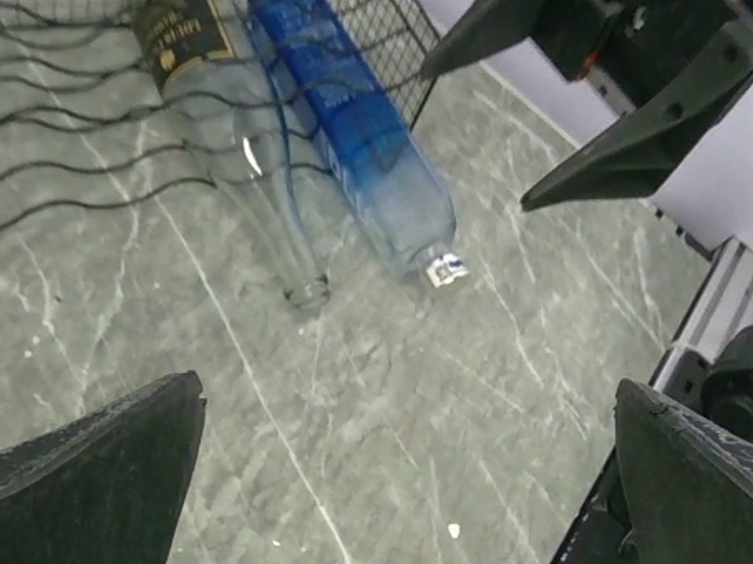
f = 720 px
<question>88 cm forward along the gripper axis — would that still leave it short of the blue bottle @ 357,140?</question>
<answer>No.</answer>
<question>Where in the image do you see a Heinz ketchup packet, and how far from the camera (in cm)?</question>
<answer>No Heinz ketchup packet in view, so I can't say.</answer>
